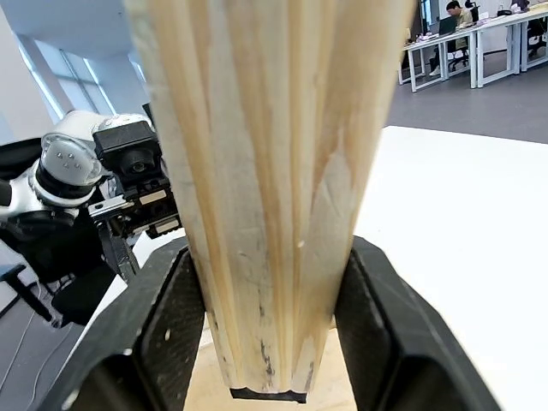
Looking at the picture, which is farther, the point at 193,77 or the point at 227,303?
the point at 227,303

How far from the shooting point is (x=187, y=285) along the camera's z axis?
2.82 inches

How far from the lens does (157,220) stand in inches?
8.76

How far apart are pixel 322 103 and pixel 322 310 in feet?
0.186

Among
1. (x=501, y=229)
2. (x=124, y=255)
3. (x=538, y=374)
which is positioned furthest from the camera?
(x=501, y=229)

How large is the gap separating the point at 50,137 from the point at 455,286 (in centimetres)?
40.8

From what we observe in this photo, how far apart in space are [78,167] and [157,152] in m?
0.144

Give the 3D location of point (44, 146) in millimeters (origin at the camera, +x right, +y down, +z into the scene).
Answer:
(-230, -77, 264)

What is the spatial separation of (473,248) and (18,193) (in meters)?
0.505

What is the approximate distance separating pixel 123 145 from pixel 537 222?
37.9 centimetres

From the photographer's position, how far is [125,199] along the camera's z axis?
20.1 centimetres

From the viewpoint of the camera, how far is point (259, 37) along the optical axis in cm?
4.5

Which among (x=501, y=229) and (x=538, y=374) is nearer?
(x=538, y=374)

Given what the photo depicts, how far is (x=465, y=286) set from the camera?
226mm

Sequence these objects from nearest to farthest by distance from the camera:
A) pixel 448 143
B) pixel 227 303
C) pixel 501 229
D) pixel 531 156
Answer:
pixel 227 303 < pixel 501 229 < pixel 531 156 < pixel 448 143

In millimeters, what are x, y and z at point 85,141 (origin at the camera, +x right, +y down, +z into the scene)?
(-186, -81, 262)

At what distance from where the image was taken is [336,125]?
0.052 m

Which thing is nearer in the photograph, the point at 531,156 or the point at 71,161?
the point at 71,161

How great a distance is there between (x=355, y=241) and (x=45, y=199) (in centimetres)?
36.7

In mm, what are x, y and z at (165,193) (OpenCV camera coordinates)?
(-84, -23, 210)

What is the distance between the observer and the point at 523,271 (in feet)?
0.716

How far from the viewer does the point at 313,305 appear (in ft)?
0.247

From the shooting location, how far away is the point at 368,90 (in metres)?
0.049
